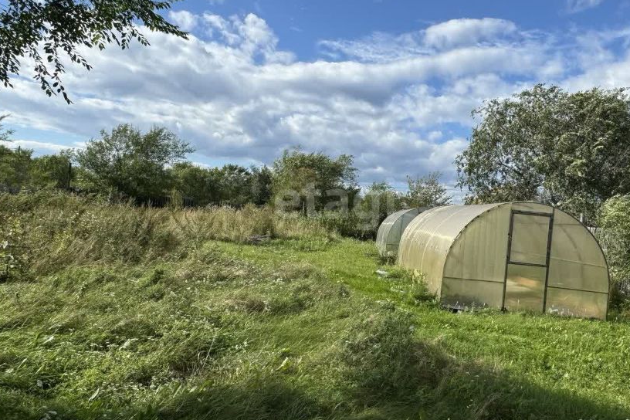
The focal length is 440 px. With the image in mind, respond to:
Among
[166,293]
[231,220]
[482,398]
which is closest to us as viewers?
[482,398]

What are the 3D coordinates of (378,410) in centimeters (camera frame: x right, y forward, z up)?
(52, 357, -162)

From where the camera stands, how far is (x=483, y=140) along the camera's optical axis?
2380 cm

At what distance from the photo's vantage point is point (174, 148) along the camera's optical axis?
33.4m

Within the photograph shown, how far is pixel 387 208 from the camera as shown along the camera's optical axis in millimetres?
26804

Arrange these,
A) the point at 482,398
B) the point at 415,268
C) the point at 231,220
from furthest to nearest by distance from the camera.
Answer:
the point at 231,220
the point at 415,268
the point at 482,398

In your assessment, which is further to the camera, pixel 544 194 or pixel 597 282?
pixel 544 194

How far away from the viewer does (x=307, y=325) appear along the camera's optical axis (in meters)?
5.44

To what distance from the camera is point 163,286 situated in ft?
21.2

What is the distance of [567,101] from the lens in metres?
20.9

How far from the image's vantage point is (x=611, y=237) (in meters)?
10.1

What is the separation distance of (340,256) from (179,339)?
38.0 ft

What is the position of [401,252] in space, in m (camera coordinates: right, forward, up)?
(2.95, 15.00, -1.44)

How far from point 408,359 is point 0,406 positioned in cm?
333

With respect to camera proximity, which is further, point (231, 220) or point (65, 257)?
point (231, 220)

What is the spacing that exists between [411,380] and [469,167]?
22039mm

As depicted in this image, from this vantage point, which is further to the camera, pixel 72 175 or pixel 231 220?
pixel 72 175

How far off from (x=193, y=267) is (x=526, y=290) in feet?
21.6

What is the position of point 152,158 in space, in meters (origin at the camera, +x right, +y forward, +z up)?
(-11.61, 32.20, 3.68)

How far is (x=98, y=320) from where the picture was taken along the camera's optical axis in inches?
187

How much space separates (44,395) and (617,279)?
1102 centimetres

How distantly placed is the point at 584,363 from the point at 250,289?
4.73 meters

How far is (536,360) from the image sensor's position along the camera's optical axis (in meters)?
5.60
